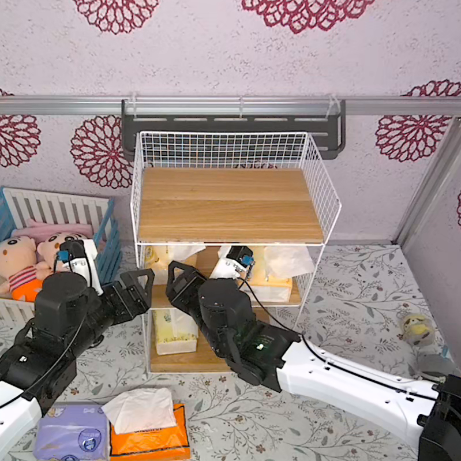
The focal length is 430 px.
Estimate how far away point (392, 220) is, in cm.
125.1
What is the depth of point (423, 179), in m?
1.12
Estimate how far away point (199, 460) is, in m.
0.86
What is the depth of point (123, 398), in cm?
85.1
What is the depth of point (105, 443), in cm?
81.4
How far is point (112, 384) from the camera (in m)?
0.96
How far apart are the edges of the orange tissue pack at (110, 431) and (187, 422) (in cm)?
14.7
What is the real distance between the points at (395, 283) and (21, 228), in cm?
101.8
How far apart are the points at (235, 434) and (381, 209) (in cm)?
75.7
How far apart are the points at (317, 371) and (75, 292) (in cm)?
31.9
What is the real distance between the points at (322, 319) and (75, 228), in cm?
67.0
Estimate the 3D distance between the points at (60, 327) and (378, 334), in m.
0.82
